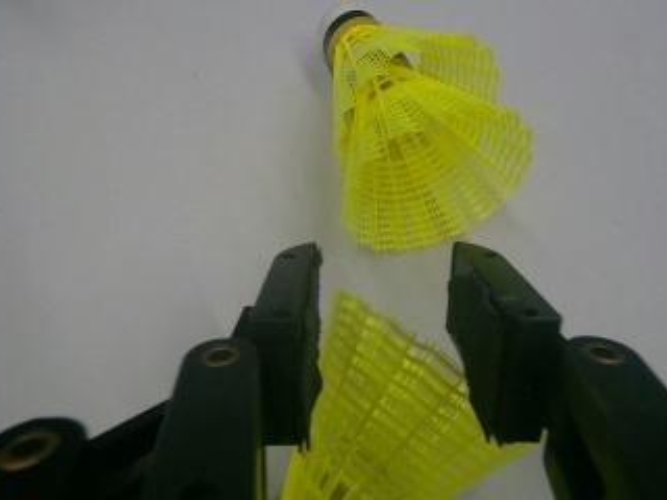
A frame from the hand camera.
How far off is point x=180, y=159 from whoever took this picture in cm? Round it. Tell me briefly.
Maybe 18 centimeters.
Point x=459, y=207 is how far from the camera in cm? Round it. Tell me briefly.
18 centimeters or so.
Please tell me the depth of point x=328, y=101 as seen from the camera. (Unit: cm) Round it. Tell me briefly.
Close to 20 centimeters.
